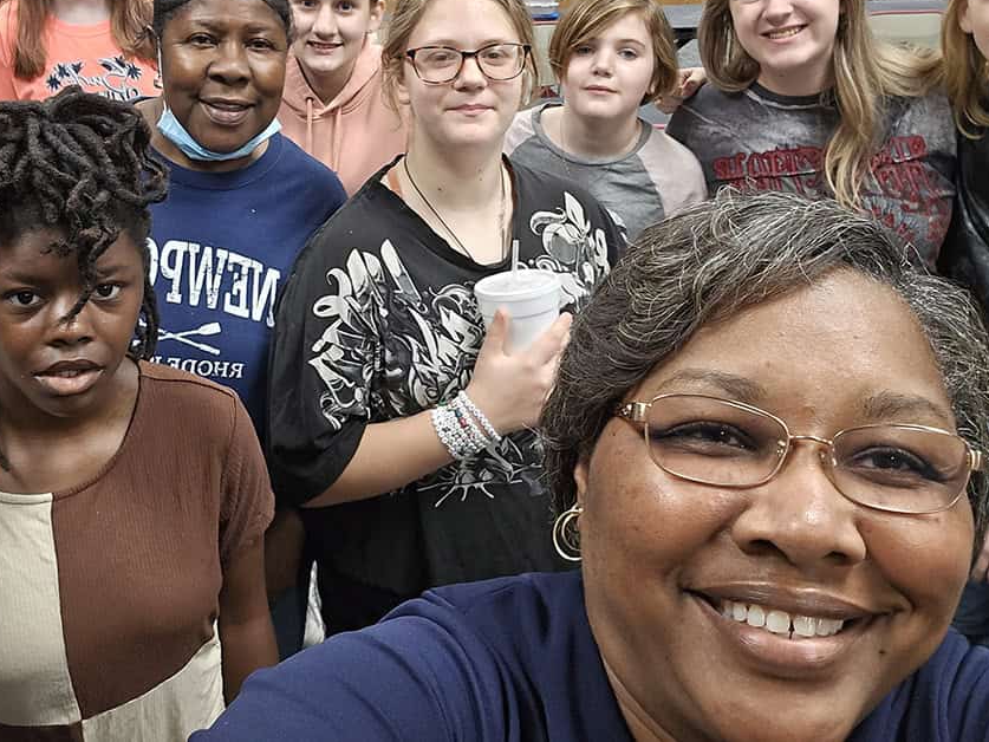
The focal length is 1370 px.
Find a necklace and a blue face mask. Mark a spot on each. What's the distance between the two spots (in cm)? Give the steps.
Necklace: pixel (447, 225), depth: about 140.9 cm
Blue face mask: pixel (197, 148), depth: about 147.0 cm
Offset in the image plane: about 27.8 cm
Depth offset = 147.0 - 140.9 = 6.1 cm
Total distance = sqrt(offset in the image plane^2 + depth offset^2) = sqrt(27.8^2 + 6.1^2) = 28.5 cm
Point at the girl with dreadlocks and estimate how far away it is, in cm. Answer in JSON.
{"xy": [66, 464], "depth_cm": 117.0}
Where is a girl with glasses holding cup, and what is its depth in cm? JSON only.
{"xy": [417, 325], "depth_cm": 135.3}
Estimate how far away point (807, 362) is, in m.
0.920
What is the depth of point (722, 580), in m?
0.890
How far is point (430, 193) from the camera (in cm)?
141.9
